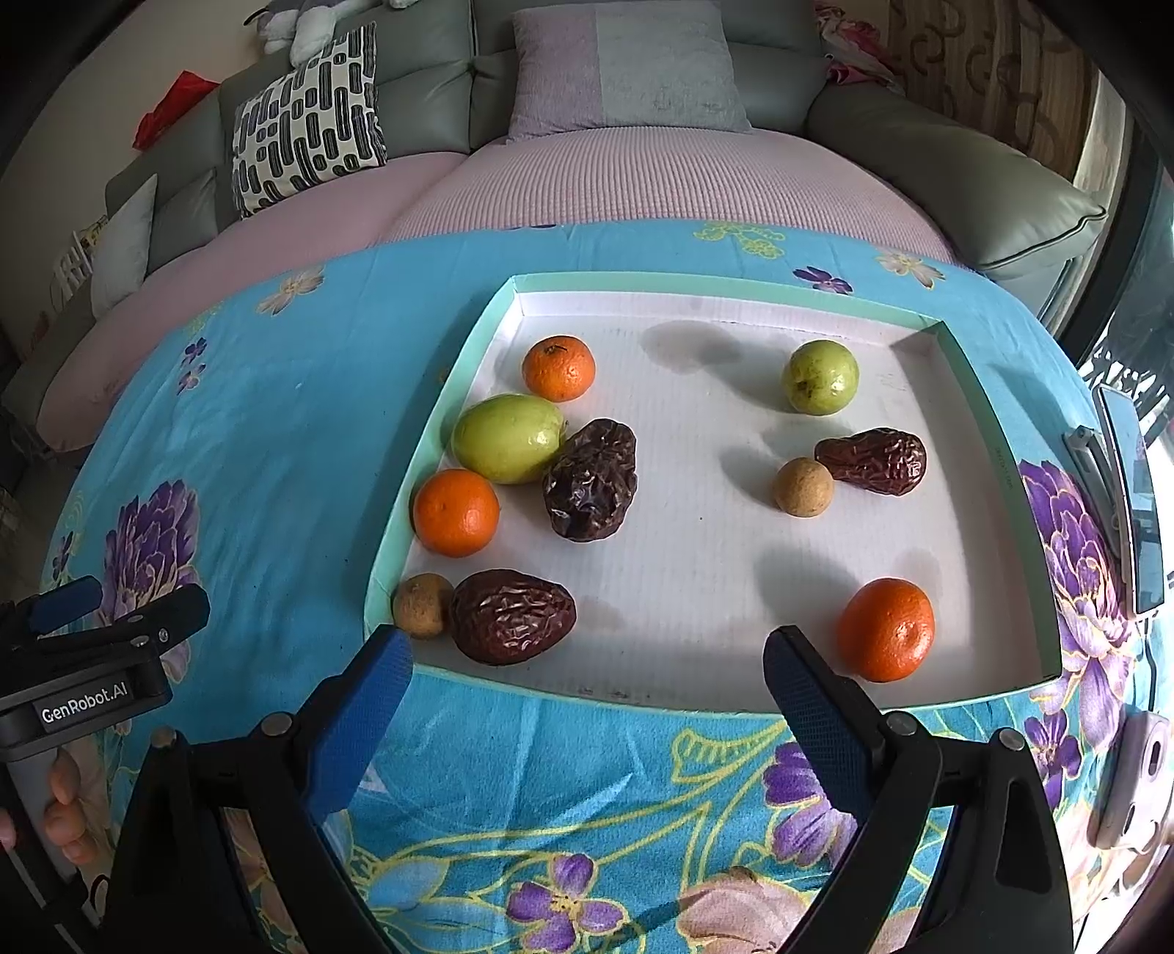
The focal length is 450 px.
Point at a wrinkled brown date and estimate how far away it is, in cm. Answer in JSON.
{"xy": [507, 614], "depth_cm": 14.6}
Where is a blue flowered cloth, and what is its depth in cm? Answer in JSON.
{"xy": [507, 820], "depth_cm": 13.2}
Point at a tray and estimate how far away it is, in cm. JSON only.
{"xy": [679, 601], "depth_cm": 17.2}
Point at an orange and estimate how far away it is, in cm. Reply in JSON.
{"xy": [886, 624], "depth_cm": 12.7}
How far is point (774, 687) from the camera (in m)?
0.102
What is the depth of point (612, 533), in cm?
18.9
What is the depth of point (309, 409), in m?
0.258
